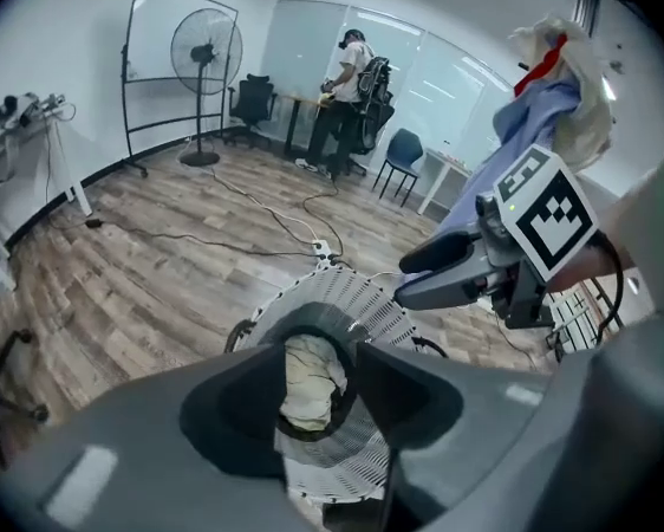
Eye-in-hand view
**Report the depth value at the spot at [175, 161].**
around 124 cm

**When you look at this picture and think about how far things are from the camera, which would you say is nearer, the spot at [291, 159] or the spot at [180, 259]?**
the spot at [180, 259]

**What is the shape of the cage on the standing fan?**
The cage of the standing fan is round.

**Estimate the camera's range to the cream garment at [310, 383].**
around 52 cm

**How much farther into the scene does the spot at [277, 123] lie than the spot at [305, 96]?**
around 36 cm

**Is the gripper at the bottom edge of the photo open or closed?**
It is open.

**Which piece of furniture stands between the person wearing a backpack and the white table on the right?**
A blue chair stands between the person and the white table.

